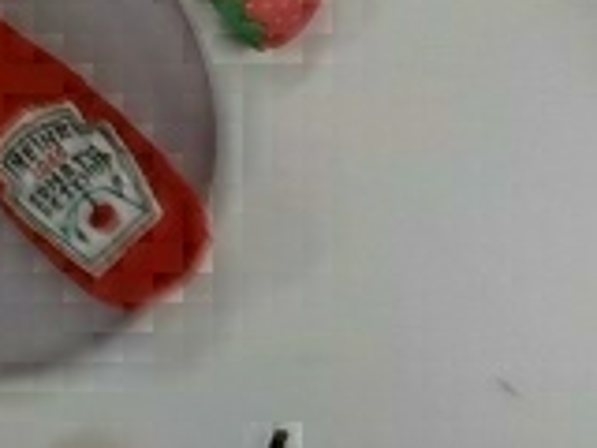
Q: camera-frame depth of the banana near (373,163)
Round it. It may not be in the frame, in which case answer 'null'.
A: null
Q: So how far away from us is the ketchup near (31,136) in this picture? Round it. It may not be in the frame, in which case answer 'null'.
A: The ketchup near (31,136) sits about 48 centimeters away.
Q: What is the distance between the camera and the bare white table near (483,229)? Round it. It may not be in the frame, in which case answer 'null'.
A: It's roughly 56 centimeters from the lens.
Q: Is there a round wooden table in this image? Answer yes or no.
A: no
